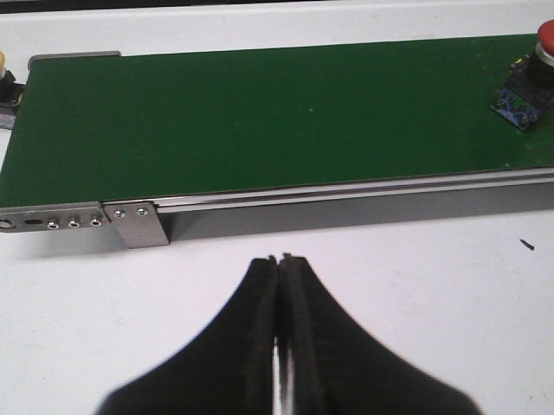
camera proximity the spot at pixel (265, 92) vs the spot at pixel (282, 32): The spot at pixel (265, 92).
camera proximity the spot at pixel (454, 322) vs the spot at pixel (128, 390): The spot at pixel (128, 390).
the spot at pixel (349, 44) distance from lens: 389 mm.
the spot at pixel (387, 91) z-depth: 360 mm.
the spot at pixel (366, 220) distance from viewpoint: 372 mm.
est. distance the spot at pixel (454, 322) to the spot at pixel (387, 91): 192 mm.
